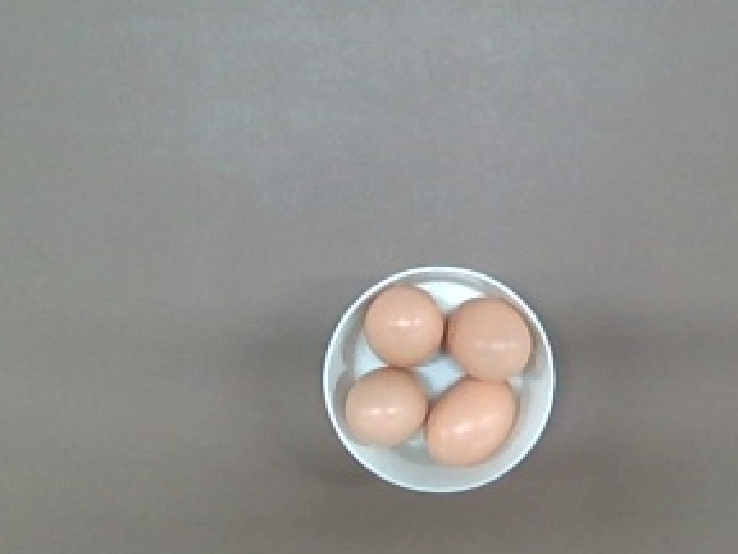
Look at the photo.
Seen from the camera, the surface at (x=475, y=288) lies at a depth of 53 centimeters.
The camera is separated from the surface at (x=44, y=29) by 55 centimeters.
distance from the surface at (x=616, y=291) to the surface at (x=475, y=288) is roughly 8 centimeters
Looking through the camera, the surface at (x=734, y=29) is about 53 centimeters away.
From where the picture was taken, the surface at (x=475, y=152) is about 54 centimeters away.
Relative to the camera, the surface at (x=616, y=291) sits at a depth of 55 centimeters.
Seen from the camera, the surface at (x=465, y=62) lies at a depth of 54 centimeters.
